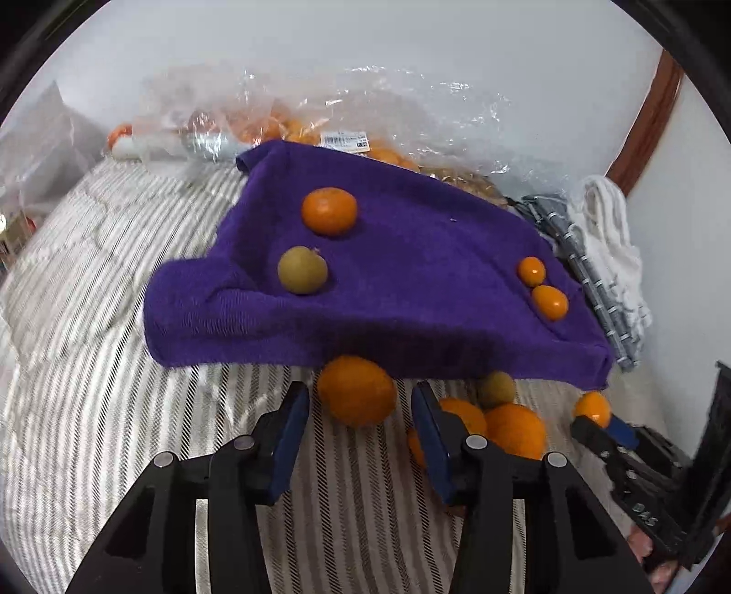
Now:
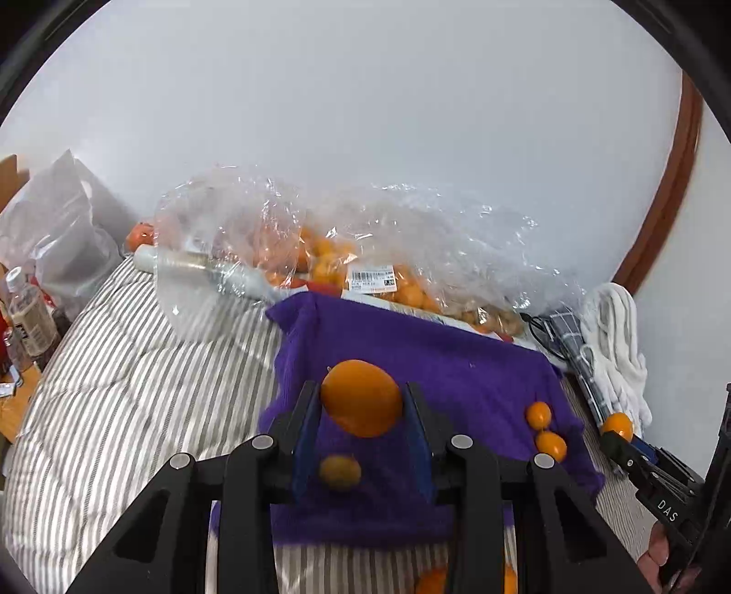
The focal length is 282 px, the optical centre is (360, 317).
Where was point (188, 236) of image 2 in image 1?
[165, 116]
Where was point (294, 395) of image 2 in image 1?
[258, 198]
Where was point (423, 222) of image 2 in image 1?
[394, 97]
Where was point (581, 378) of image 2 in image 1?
[572, 257]
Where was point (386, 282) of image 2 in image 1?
[359, 144]
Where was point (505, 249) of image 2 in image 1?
[480, 125]
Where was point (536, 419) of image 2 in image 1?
[529, 273]
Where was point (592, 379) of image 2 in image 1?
[584, 257]
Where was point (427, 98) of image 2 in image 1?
out of view
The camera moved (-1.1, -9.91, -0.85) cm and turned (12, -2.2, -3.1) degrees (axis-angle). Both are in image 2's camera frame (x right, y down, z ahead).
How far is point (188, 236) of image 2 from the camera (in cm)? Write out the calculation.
Same point in image 1: (165, 116)
Lens distortion: too large to triangulate
Estimated depth ≈ 24.8 cm
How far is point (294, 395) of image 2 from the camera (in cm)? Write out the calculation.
Same point in image 1: (258, 198)
Lens distortion: too large to triangulate
Estimated depth ≈ 18.6 cm
